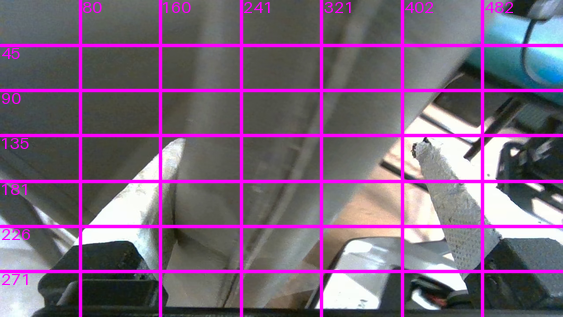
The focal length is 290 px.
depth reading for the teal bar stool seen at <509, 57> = 54 cm
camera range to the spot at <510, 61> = 54 cm
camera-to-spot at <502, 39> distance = 54 cm
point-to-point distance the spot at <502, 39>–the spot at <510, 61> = 5 cm
